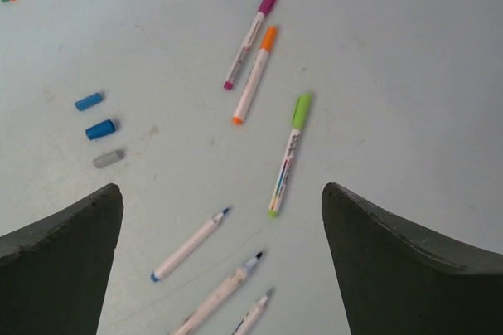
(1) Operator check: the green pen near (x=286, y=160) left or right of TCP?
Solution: Looks like right.
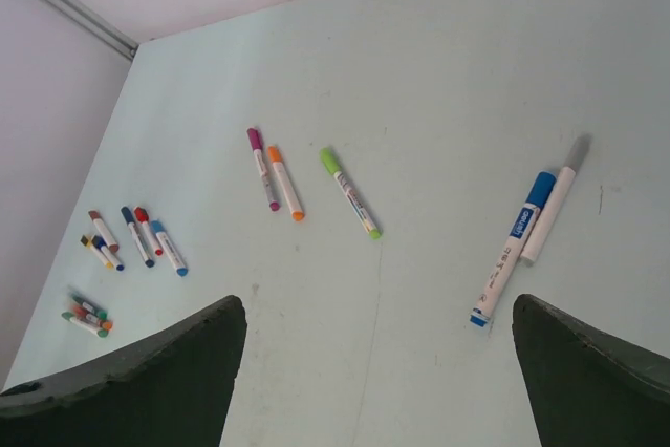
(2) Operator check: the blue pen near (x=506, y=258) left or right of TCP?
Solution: Looks like right.
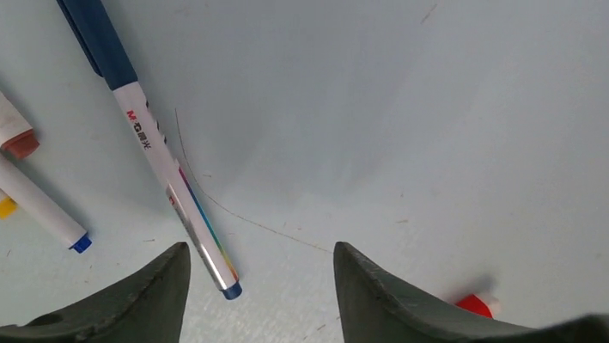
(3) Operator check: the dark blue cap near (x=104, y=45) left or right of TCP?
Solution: Looks like left.
